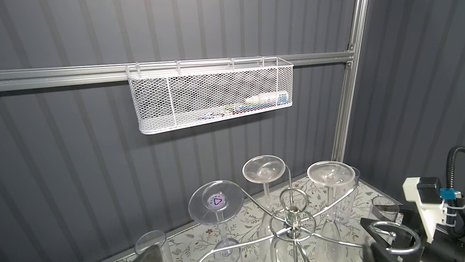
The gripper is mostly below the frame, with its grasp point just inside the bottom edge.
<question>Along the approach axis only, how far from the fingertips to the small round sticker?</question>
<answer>Approximately 0.146 meters.</answer>
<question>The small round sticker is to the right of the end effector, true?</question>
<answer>No.</answer>
